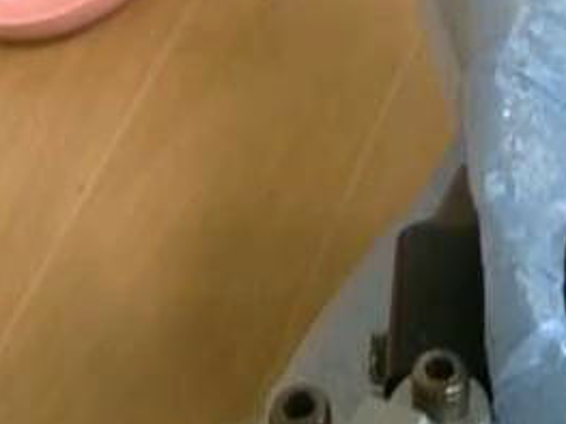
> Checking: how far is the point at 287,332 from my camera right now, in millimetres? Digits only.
407
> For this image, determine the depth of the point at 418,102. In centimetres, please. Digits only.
43.6
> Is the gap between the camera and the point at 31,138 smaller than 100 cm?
Yes
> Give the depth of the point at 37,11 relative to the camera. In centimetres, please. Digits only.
48.7
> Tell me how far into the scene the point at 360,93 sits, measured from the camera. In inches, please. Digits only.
17.5
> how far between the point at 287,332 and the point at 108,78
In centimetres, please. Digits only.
17.1
